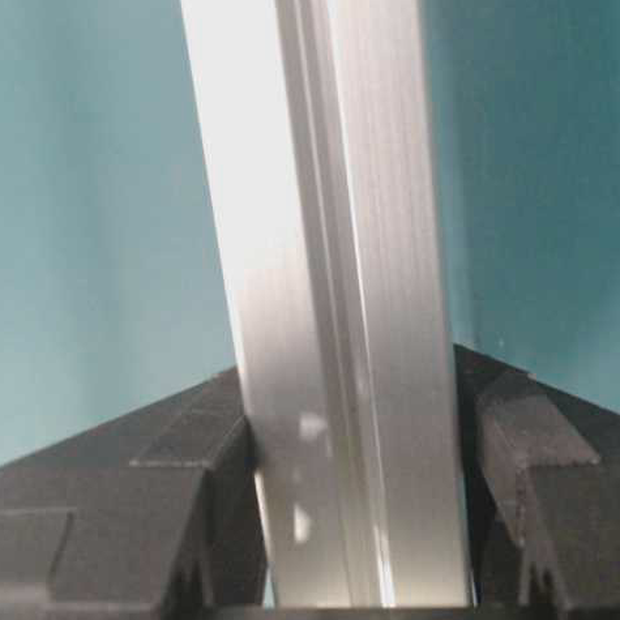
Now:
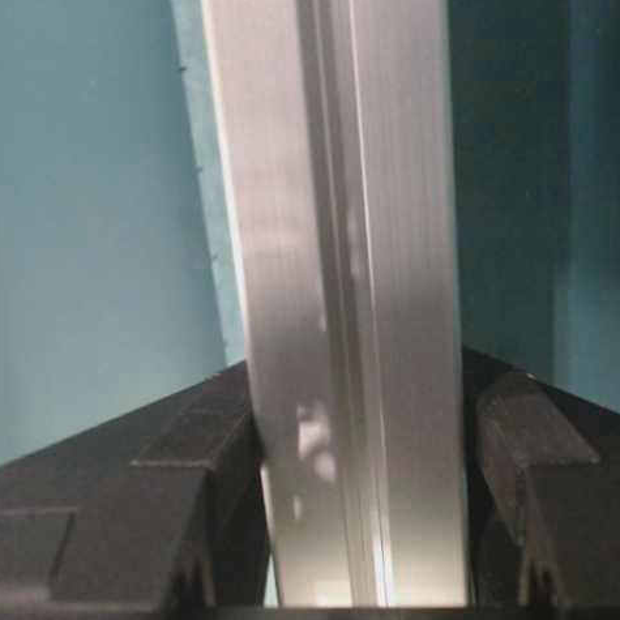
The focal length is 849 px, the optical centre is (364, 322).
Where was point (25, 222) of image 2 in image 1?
[130, 167]
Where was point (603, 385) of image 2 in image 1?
[503, 282]
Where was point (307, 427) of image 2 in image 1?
moved
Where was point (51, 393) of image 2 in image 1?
[140, 282]
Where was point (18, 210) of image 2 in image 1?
[126, 159]
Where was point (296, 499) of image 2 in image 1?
moved
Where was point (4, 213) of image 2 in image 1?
[117, 161]
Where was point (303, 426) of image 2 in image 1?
moved
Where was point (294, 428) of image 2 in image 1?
moved
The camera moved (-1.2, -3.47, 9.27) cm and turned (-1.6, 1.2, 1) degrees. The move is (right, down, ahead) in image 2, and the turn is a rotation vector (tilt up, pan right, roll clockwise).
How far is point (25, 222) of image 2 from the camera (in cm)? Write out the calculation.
Match in image 1: (130, 167)
Lens distortion: small
With the camera's turn undone = (130, 167) rotated by (1.6, -1.2, -1) degrees = (106, 146)
Parallax in x = 106 - 25 = 81 px
Pixels from centre = 106 - 364 = -258 px
Depth = (focal length * move right - pixels from centre * move ahead) / parallax = (849 * (-1.2) - (-258) * 9.27) / 81 = (-1018.8 - (-2391.66)) / 81 = 1372.86 / 81 = 16.9 cm
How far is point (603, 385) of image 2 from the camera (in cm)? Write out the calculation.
Match in image 1: (503, 282)
Lens distortion: small
With the camera's turn undone = (503, 282) rotated by (1.6, -1.2, -1) degrees = (484, 256)
Parallax in y = 256 - 385 = -129 px
Pixels from centre = 256 - 322 = -66 px
Depth = (focal length * move down - pixels from centre * move ahead) / parallax = (849 * (-3.47) - (-66) * 9.27) / (-129) = (-2946.03 - (-611.82)) / (-129) = -2334.21 / (-129) = 18.1 cm
